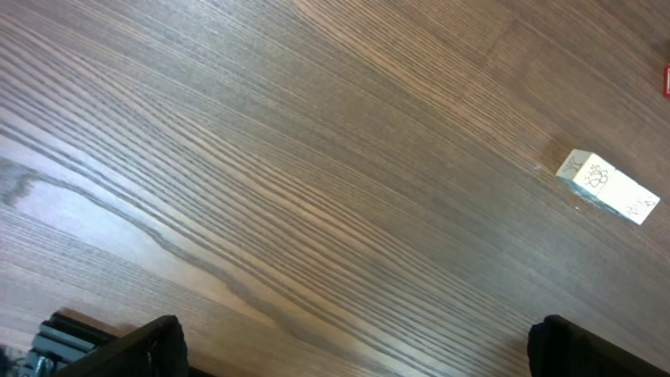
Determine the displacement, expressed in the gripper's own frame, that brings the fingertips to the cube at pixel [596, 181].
right: 21.3 cm, then down: 5.5 cm, then forward: 24.0 cm
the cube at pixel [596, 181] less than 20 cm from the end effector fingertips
no
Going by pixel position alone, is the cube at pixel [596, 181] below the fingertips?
no
